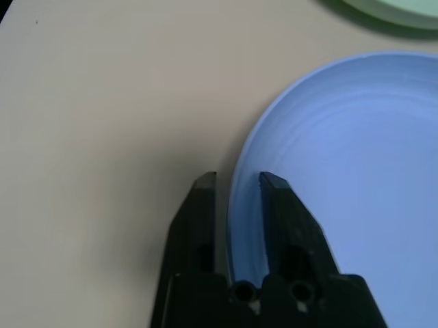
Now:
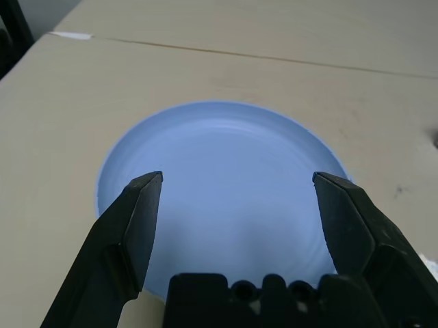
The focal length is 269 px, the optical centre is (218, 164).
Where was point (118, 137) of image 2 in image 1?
out of view
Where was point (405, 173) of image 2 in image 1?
out of view
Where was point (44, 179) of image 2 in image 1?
out of view
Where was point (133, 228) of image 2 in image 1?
on the gripper
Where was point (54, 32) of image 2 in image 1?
out of view
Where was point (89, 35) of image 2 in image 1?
out of view
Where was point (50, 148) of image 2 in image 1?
out of view
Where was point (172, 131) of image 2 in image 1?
out of view
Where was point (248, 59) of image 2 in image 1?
out of view
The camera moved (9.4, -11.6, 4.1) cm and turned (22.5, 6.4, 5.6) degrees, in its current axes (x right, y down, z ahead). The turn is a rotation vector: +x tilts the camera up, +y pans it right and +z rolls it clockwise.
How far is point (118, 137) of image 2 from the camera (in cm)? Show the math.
Match in image 1: out of view, so can't triangulate
Depth ~ 26.8 cm
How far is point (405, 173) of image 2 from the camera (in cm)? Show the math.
Match in image 1: out of view, so can't triangulate
Depth ~ 27.2 cm
